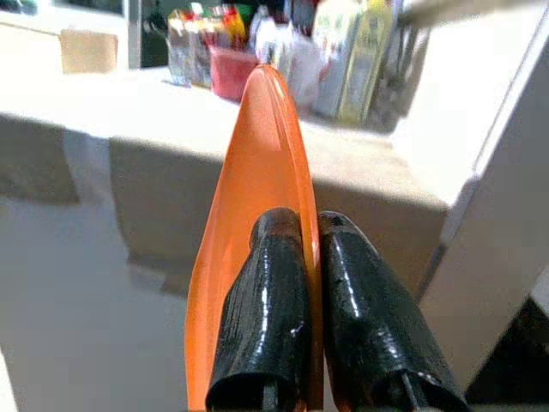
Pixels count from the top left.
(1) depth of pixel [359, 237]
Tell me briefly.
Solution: Approximately 7.6 cm.
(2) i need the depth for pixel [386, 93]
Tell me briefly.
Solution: It's 65.6 cm away.
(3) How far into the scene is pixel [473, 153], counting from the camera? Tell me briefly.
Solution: About 30.0 cm from the camera.
